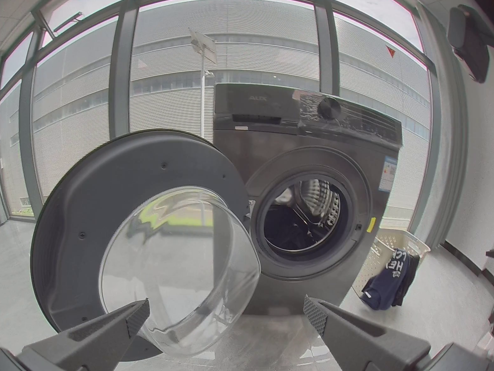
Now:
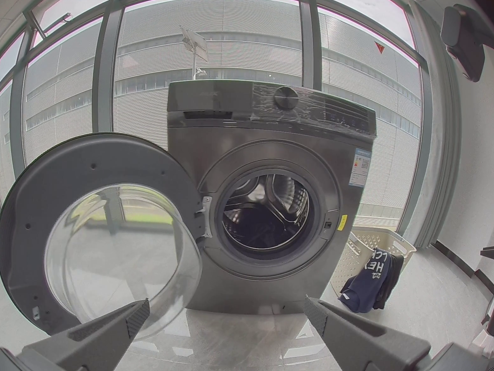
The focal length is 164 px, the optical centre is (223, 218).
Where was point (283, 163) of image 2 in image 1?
[324, 168]
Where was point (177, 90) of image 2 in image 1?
[228, 93]
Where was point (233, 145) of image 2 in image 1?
[279, 150]
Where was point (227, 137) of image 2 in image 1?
[273, 142]
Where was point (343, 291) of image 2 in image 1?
[365, 290]
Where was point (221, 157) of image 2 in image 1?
[267, 161]
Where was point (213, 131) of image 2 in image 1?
[261, 135]
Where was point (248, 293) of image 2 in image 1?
[280, 294]
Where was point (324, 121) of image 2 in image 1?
[361, 131]
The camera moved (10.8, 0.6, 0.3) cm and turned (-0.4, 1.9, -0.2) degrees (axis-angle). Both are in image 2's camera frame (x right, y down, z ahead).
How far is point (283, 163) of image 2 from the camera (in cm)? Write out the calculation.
Match in image 1: (324, 168)
Lens distortion: too large to triangulate
Estimated depth ≈ 40.3 cm
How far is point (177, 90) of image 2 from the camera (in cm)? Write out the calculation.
Match in image 1: (228, 93)
Lens distortion: too large to triangulate
Estimated depth ≈ 33.3 cm
